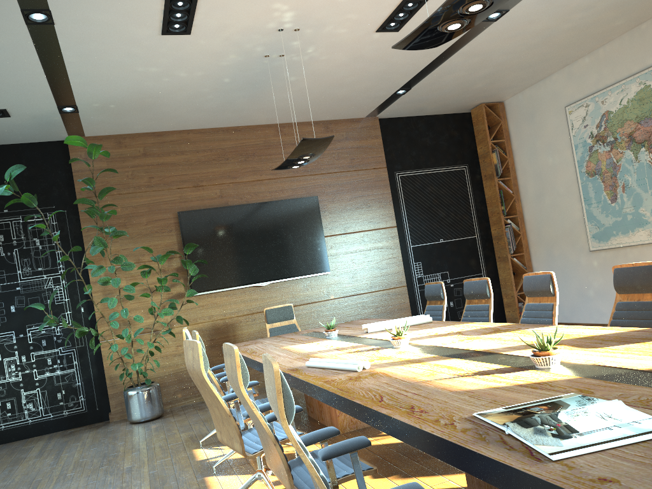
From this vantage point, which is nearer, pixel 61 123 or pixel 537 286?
pixel 537 286

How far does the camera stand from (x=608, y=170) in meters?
7.40

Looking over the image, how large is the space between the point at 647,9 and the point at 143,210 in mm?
6486

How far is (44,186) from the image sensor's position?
7282mm

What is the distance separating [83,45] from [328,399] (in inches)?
155

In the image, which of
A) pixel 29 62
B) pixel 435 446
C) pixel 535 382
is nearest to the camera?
pixel 435 446

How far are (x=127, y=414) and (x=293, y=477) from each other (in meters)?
4.66

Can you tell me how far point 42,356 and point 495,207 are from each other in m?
6.91

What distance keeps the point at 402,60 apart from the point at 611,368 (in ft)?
16.6

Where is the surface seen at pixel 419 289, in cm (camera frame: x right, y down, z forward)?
(148, 30, 893)

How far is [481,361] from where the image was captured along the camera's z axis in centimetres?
298

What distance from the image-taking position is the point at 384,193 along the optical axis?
873 centimetres

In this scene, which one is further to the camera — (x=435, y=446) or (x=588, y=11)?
(x=588, y=11)

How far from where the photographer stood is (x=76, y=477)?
16.2 feet

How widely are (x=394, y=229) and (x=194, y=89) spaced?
376 cm

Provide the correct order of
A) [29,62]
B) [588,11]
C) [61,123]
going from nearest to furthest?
[29,62] < [588,11] < [61,123]

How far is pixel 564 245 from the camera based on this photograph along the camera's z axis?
8.37 m

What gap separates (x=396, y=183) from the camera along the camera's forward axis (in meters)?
8.93

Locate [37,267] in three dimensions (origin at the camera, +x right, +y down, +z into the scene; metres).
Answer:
(-3.68, -0.04, 7.20)

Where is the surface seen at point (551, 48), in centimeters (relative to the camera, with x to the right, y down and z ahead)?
(278, -275, 697)

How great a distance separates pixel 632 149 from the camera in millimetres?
7009

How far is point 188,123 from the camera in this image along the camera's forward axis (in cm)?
758

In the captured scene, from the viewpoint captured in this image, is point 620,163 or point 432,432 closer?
point 432,432
